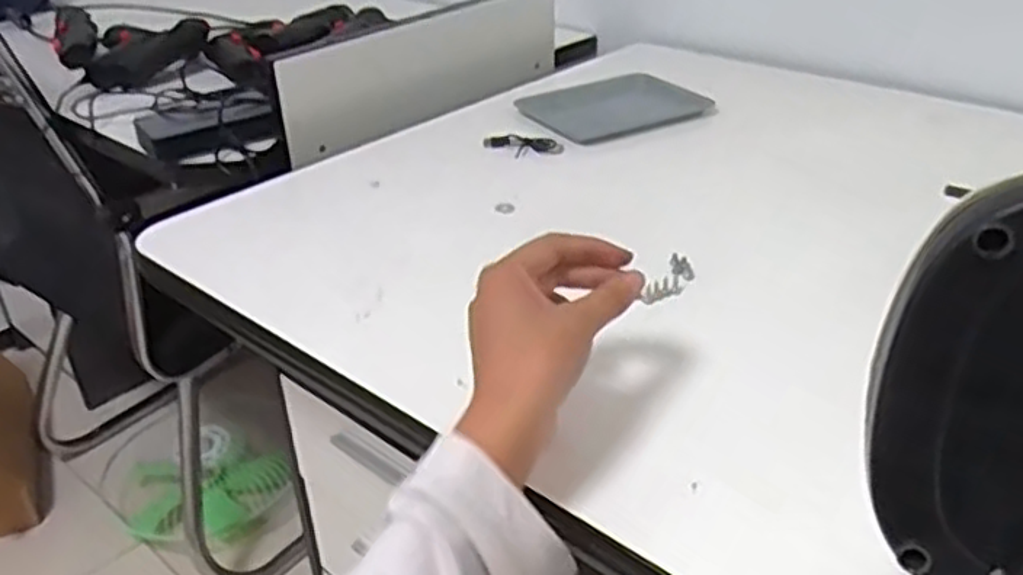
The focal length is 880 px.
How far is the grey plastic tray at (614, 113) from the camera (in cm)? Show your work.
Endpoints: (514, 102), (714, 105)
Actual span ≈ 20.4 cm
Apparent span = √((714 - 514)² + (105 - 102)²) = 200 px
Depth = focal length × actual span / apparent span = 880 × 20.4 / 200 = 89.8 cm
